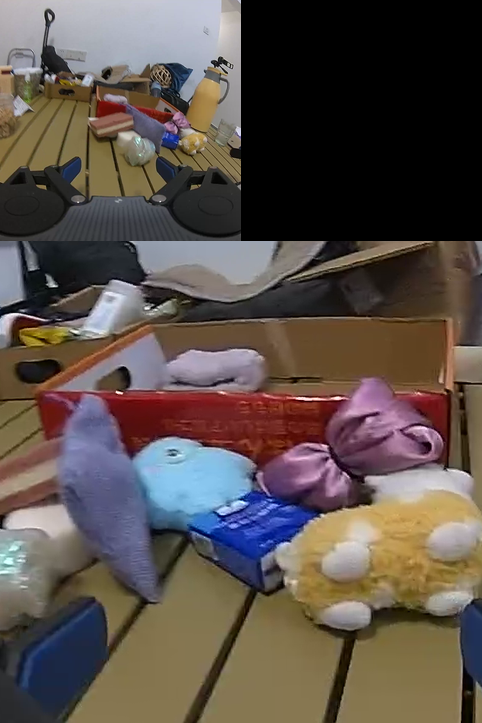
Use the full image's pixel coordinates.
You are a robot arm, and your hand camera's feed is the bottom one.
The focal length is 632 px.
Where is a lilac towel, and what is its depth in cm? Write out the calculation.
Location: (218, 366)
Endpoints: (164, 367), (267, 371)
Size in pixels = √((267 - 164)² + (371 - 367)²) = 103 px
Physical size ≈ 10.8 cm
Distance = focal length × physical size / size in pixels = 632 × 10.8 / 103 = 66.3 cm
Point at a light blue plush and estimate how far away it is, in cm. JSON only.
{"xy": [193, 479], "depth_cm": 41.2}
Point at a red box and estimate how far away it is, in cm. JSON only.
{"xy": [243, 414], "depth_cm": 44.9}
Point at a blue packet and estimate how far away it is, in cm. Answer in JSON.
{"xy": [251, 533], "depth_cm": 35.3}
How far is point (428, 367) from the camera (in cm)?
62.7
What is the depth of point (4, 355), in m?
0.697
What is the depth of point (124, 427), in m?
0.483
